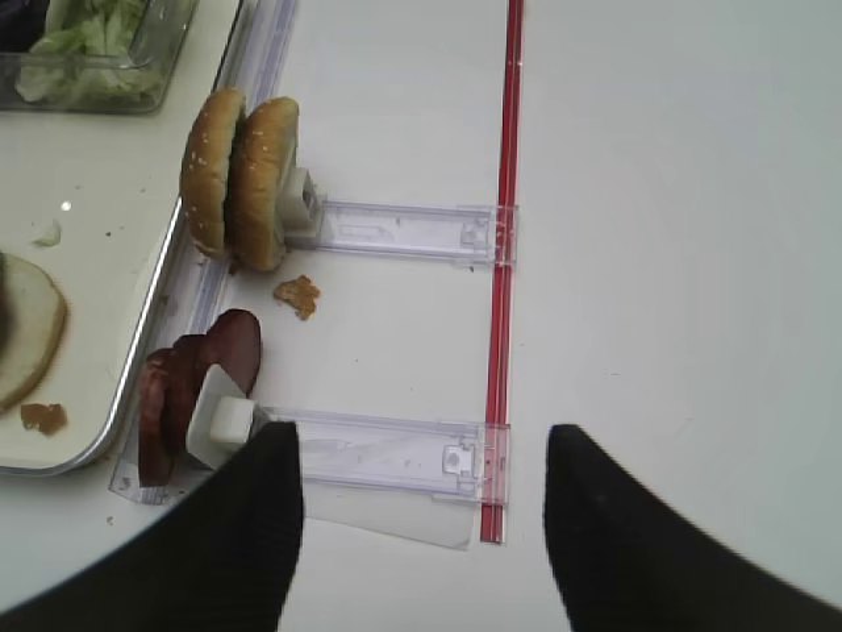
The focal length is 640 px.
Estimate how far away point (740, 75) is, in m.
0.426
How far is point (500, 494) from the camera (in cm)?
30.9
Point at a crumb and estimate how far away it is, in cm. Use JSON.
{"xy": [299, 292], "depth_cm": 36.1}
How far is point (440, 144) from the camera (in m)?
0.407
